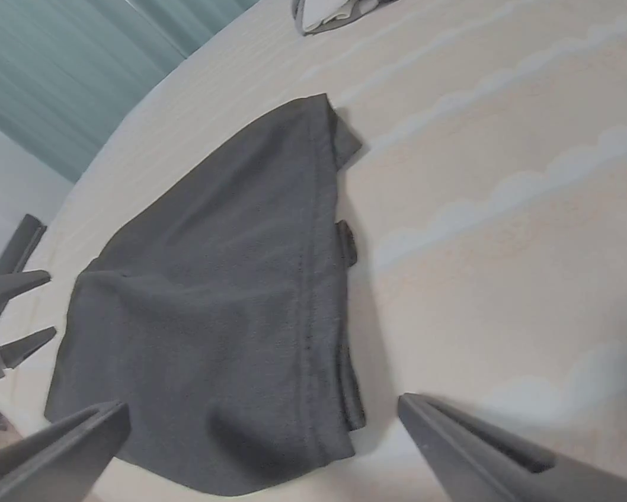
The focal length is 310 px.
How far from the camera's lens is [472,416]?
3.21 inches

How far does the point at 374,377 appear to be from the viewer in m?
0.111

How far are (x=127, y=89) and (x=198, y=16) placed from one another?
2.215 feet

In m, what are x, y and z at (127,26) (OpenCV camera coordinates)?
(-0.949, -1.229, 1.224)

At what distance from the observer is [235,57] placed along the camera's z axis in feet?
1.772

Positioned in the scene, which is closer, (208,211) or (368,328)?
(368,328)

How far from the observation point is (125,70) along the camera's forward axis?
1439 mm

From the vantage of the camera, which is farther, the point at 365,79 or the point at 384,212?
the point at 365,79

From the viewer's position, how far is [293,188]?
7.21 inches

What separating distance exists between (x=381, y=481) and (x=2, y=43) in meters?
2.559

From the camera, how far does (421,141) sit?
0.535 feet

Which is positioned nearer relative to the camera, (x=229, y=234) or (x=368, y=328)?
(x=368, y=328)

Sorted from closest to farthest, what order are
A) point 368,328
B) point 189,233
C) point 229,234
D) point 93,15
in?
1. point 368,328
2. point 229,234
3. point 189,233
4. point 93,15

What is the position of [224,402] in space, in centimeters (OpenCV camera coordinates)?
(-3.8, 6.8, 12.4)

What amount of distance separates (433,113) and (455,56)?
6.1cm

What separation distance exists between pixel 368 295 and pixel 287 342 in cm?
4.0

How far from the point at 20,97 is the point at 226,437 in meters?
2.628

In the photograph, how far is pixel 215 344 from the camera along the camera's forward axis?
0.146 meters

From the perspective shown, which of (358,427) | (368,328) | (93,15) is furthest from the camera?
(93,15)

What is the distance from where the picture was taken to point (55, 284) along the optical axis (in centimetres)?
44.4

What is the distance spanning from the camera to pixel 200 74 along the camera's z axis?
2.217 ft

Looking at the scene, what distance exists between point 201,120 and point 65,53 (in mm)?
1830

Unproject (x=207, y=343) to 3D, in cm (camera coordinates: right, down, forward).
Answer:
(-5.4, 4.8, 14.8)
